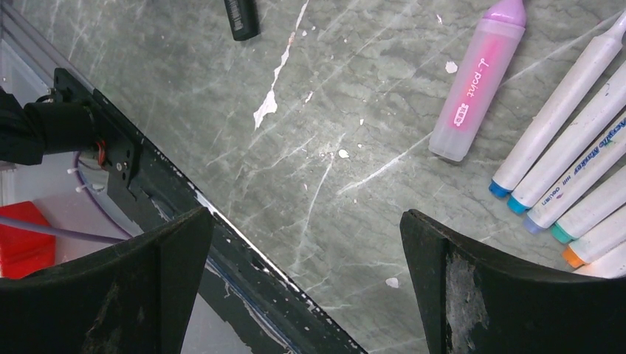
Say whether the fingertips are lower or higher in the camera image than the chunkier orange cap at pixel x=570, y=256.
higher
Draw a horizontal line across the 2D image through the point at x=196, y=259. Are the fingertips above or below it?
above
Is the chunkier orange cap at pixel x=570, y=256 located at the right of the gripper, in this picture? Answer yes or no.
yes
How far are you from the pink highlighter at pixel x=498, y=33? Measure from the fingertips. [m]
0.140 meters
